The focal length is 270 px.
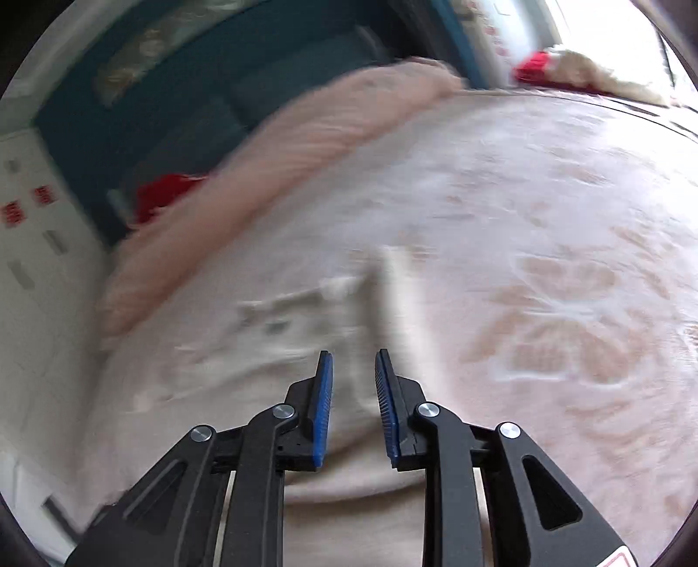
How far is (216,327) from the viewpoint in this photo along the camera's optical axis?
0.355 m

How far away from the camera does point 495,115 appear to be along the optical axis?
0.488m

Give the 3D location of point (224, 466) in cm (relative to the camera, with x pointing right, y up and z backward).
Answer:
(-3.8, -5.3, -6.2)

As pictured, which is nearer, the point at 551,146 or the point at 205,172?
the point at 551,146

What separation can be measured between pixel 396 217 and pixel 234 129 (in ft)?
4.374

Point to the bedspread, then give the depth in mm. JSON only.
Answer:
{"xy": [567, 217], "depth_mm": 197}

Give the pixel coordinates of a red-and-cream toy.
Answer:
[567, 70]

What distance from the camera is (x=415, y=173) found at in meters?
0.412

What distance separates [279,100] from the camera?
114.5cm

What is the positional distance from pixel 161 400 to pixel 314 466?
36.2 centimetres

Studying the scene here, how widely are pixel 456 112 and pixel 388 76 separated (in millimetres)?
429

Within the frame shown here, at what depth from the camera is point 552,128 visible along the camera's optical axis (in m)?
0.334

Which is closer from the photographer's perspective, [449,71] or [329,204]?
[329,204]

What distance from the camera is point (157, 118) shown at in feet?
3.290

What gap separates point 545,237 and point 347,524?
0.271 metres

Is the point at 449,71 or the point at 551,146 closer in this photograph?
the point at 551,146

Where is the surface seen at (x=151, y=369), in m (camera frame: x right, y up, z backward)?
(-0.360, -0.140, -0.376)

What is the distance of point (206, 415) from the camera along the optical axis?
0.773ft

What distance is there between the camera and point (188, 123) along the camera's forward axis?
42.35 inches
